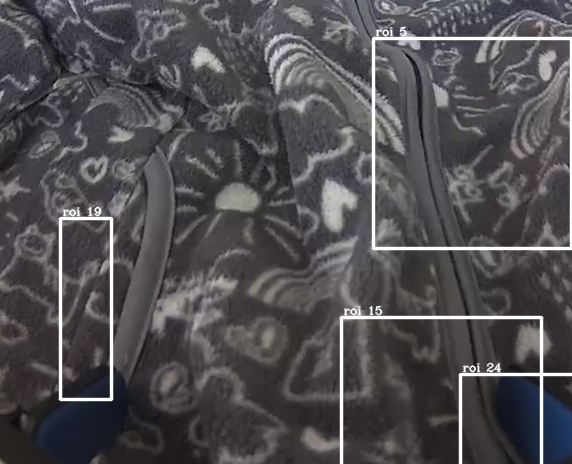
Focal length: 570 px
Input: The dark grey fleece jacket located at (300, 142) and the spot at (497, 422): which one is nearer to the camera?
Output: The spot at (497, 422).
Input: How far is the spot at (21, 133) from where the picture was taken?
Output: 22.1 centimeters.
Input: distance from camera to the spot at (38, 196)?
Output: 18.8 centimeters.
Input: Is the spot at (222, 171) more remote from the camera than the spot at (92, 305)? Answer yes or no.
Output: Yes.
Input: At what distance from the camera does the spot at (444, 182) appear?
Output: 18.7 centimeters.
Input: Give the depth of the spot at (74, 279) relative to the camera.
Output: 16.8 centimeters.
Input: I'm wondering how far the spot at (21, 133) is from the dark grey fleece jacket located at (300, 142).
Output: 12.8 centimeters.
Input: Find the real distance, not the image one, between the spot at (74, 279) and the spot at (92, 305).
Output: 1.2 centimeters.
